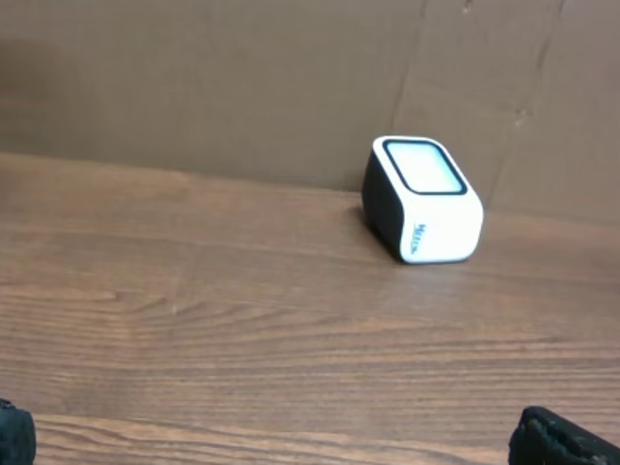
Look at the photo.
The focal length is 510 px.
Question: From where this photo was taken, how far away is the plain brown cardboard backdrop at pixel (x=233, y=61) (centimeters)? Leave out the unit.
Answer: 56.0

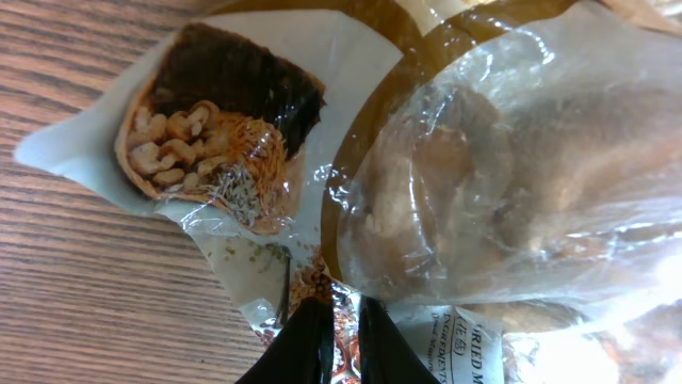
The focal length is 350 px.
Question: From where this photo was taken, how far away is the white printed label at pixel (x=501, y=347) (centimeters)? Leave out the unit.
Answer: 9.7

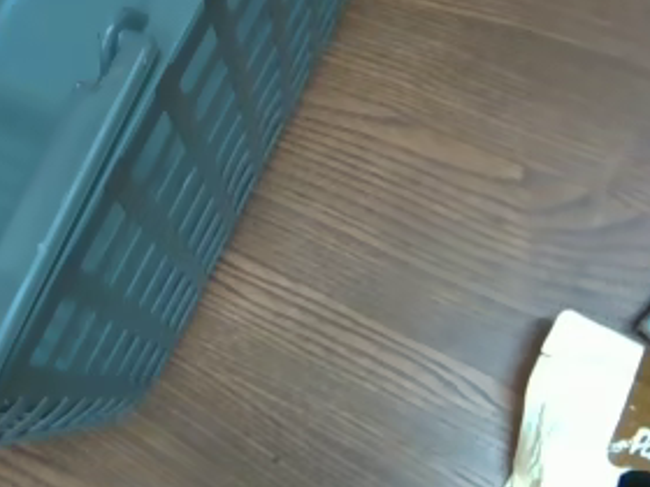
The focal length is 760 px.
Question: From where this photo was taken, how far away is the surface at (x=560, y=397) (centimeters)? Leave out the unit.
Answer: 38.9

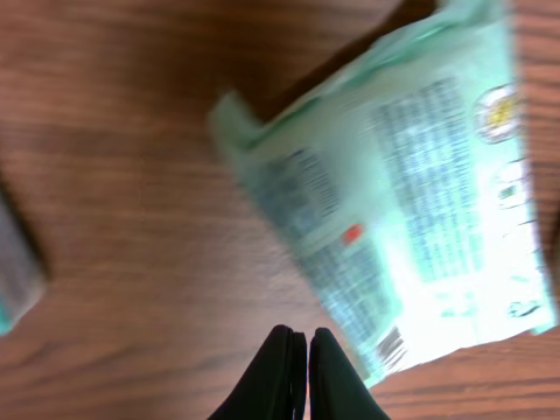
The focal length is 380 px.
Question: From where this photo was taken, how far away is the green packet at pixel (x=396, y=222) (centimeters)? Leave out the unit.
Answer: 11.4

